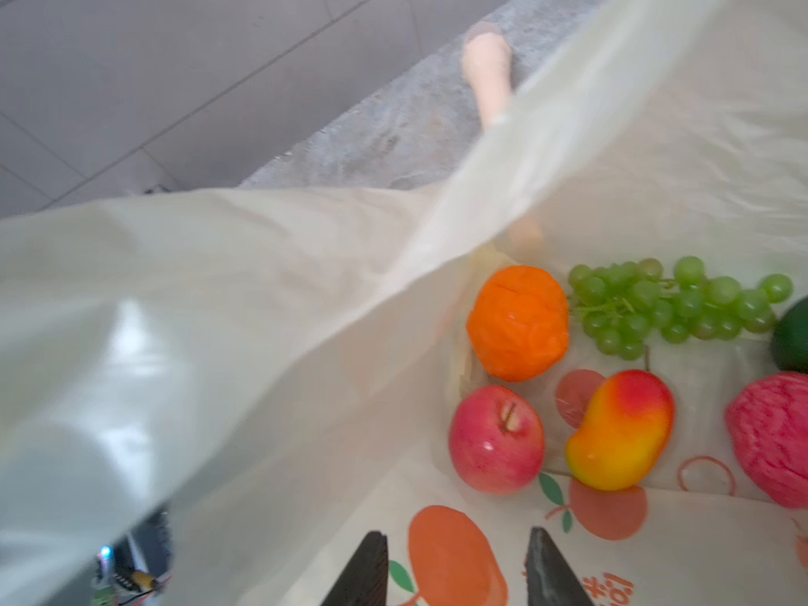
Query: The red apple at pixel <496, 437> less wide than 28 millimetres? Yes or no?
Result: No
